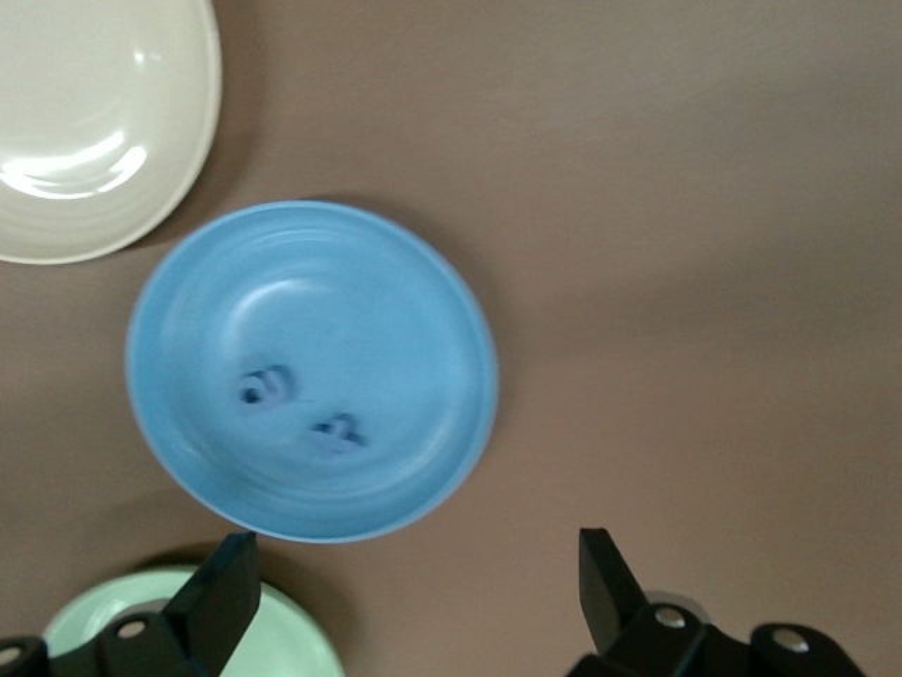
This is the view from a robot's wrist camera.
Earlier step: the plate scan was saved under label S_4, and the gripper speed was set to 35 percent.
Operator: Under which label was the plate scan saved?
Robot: S_4
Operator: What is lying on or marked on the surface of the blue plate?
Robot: Two small pale purple shapes with dark parts
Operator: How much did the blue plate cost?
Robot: The photo can't show what the plate cost, so I can't tell.
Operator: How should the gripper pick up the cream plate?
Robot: Grip it gently by the rim and keep it level so it doesn't slip or knock the other plates.
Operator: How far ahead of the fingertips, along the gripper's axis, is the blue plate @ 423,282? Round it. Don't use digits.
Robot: six inches
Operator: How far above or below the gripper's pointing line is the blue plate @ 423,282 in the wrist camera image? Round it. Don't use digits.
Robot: up: three inches
